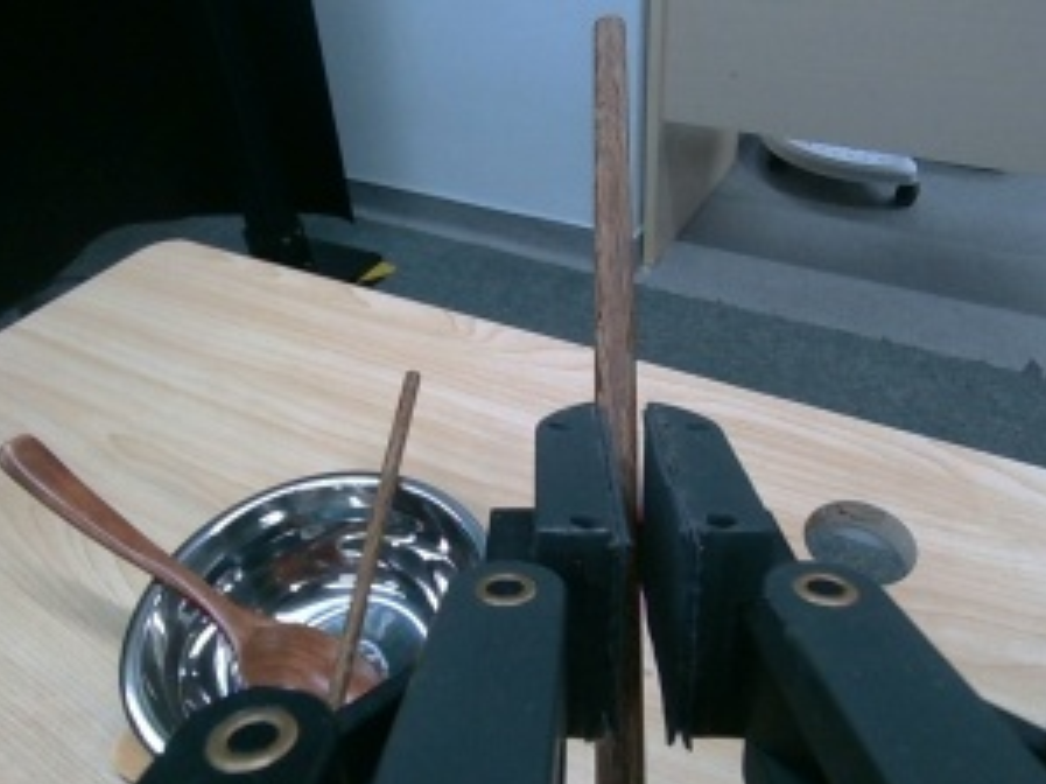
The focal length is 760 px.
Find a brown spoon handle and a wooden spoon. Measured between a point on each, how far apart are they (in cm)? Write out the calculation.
Brown spoon handle: at (33, 463), depth ~ 28.5 cm
Wooden spoon: at (285, 652), depth ~ 28.2 cm
Gap in the image plane ~ 11.9 cm
Depth gap = 28.5 - 28.2 = 0.3 cm
Straight-line distance = sqrt(gap in the image plane**2 + depth gap**2) = sqrt(11.9**2 + 0.3**2) = 11.9 cm
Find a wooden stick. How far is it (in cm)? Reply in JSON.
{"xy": [365, 586], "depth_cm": 27.3}
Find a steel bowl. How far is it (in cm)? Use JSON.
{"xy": [274, 551], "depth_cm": 31.7}
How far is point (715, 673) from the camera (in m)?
0.08
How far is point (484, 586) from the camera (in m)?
0.07
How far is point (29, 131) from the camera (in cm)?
111.9
